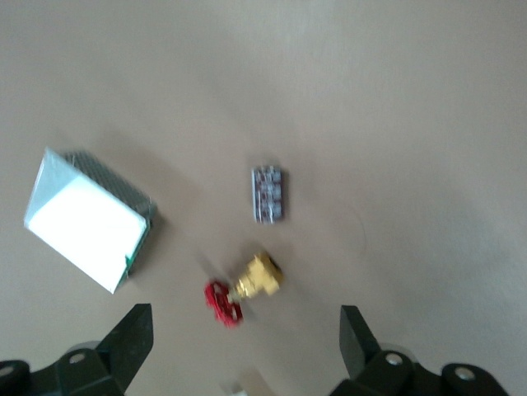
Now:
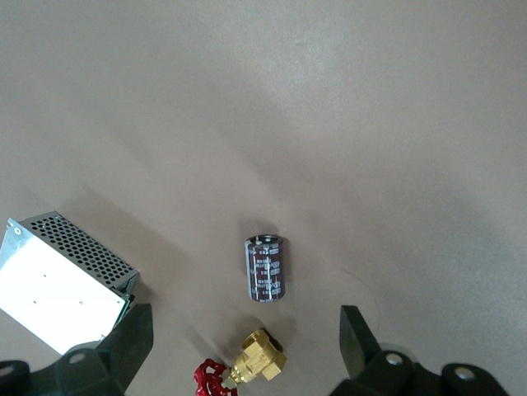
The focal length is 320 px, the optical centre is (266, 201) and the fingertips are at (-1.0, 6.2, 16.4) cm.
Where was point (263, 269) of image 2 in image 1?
[266, 195]
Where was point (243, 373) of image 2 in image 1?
[247, 287]
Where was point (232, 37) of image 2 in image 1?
out of view
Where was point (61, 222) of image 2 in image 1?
[88, 158]
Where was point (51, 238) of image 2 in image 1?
[82, 170]
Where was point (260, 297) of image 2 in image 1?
[263, 219]
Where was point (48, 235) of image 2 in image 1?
[79, 168]
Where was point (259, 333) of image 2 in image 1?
[261, 254]
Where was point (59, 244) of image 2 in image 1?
[89, 176]
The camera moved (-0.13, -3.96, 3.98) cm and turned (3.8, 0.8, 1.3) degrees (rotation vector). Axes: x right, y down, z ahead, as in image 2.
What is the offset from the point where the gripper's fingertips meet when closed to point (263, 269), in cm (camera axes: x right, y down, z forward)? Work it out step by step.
Match in image 1: (266, 195)
Lens distortion: small
Without the rotation = (266, 195) rotated by (-3.8, -0.8, -1.3) degrees = (262, 216)
Shift in y = 216 - 269 = -53 px
Pixels from centre = 216 - 201 = 15 px
Depth = (focal length * move down - pixels from centre * move ahead) / shift = (320 * (-3.96) - 15 * 3.98) / (-53) = (-1267.2 - 59.7) / (-53) = -1326.9 / (-53) = 25.0 cm
Right of the camera = (x - centre x) * depth / focal length = (263 - 266) * 25.0 / 320 = -0.2 cm
Down from the camera = (y - centre y) * depth / focal length = (269 - 201) * 25.0 / 320 = 5.3 cm
Offset = (right, down, depth) - fingertips = (-0.2, 5.3, 25.0) - (-1.0, 6.2, 16.4) = (0.8, -0.9, 8.6) cm
Would the fingertips close on that exact spot? no
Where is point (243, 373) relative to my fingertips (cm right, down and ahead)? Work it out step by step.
Match in image 1: (247, 287)
Lens distortion: small
Without the rotation = (247, 287) rotated by (-3.8, -0.8, -1.3) degrees = (244, 311)
Shift in y = 311 - 373 = -62 px
Pixels from centre = 311 - 201 = 110 px
Depth = (focal length * move down - pixels from centre * move ahead) / shift = (320 * (-3.96) - 110 * 3.98) / (-62) = (-1267.2 - 437.8) / (-62) = -1705 / (-62) = 27.5 cm
Right of the camera = (x - centre x) * depth / focal length = (243 - 266) * 27.5 / 320 = -2.0 cm
Down from the camera = (y - centre y) * depth / focal length = (373 - 201) * 27.5 / 320 = 14.8 cm
Offset = (right, down, depth) - fingertips = (-2.0, 14.8, 27.5) - (-1.0, 6.2, 16.4) = (-1.0, 8.6, 11.1) cm
Would the fingertips close on that exact spot? no
